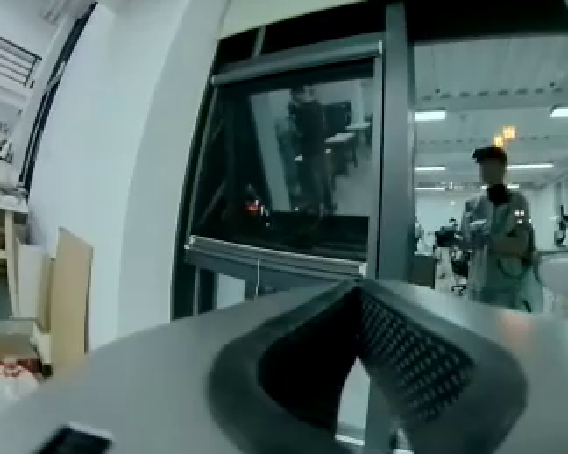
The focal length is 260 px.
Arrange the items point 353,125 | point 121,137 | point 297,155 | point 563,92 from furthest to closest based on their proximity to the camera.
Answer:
point 563,92, point 121,137, point 297,155, point 353,125

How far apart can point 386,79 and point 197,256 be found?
1.009 m

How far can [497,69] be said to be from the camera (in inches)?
69.04

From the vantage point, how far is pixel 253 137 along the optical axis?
1.065 m

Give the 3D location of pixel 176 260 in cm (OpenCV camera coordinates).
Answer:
(-46.6, 15.4, 118.8)

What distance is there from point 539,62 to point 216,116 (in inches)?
115.12

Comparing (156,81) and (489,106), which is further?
(489,106)

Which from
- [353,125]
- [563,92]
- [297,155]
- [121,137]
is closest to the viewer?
[353,125]

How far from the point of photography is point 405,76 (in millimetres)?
654

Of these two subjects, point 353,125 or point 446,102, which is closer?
point 353,125

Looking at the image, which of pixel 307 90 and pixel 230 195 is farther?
pixel 230 195

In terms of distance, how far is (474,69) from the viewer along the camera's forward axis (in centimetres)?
185.7

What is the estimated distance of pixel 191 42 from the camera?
1.032 metres

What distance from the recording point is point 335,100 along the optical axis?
2.779 ft

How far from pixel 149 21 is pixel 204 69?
49.9cm

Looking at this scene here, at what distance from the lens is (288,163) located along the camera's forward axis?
964 millimetres

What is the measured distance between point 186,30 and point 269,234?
98.0 cm

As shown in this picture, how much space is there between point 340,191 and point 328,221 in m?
0.106

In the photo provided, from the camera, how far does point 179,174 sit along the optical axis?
1149 mm

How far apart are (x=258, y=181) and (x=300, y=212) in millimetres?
231

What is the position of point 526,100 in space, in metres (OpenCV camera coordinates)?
(2.813, -1.338, 1.995)

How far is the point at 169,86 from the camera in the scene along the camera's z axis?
39.96 inches

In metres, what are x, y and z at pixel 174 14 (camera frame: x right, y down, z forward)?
(-0.582, -0.941, 0.987)
